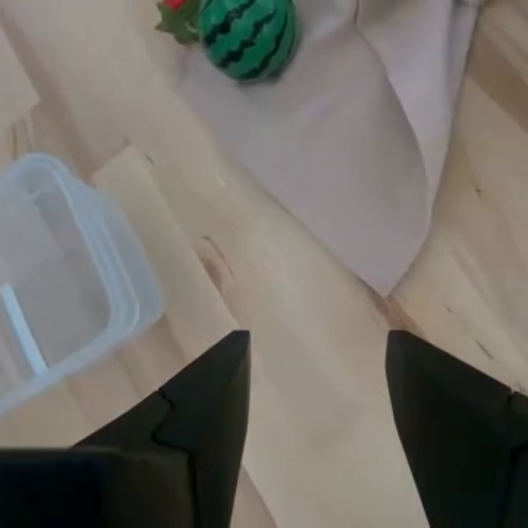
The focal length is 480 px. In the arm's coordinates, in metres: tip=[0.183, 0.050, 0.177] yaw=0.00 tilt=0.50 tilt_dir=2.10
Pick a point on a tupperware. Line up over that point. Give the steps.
Tupperware: at (35, 286)
Going straight down, the gripper lands at: (383, 317)
Gap right in the image: about -0.260 m
Gap up in the image: about 0.020 m
Image right, in the arm's axes = (cos(yaw), sin(yaw)) = (cos(0.00), sin(0.00)) = (1.000, 0.000)
Image up, in the arm's axes = (-sin(yaw), cos(yaw)) = (0.000, 1.000)
Move = gap right * image right + gap up * image up = -0.260 * (1.000, 0.000) + 0.020 * (0.000, 1.000) = (-0.260, 0.020) m
Goal = tip + move = (0.183, 0.050) + (-0.260, 0.020) = (-0.077, 0.070) m
Length of the move = sqrt((-0.260)^2 + 0.020^2) = 0.261 m
Lined up to begin with (within 0.02 m)? 0.261 >= 0.02, so no
